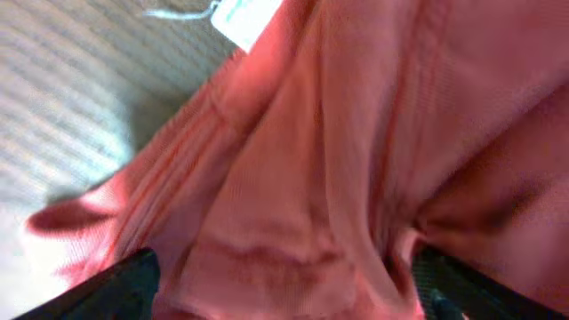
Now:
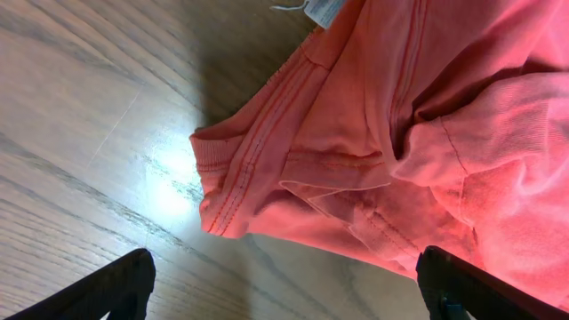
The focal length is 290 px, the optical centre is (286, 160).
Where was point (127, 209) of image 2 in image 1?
out of view
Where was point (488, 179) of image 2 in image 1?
out of view
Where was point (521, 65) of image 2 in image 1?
out of view
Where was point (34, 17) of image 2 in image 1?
out of view
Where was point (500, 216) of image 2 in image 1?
out of view
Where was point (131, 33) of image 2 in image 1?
[46, 152]
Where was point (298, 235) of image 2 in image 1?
out of view
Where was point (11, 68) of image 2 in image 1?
out of view
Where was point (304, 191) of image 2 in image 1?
out of view
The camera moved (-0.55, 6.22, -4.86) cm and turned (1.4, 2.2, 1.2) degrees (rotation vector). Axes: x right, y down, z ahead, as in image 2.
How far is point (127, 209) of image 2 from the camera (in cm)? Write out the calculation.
Match in image 1: out of view, so can't triangulate
Depth by eye ~ 16.3 cm
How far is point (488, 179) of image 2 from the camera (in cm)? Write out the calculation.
Match in image 1: out of view, so can't triangulate
Depth by eye ~ 14.8 cm
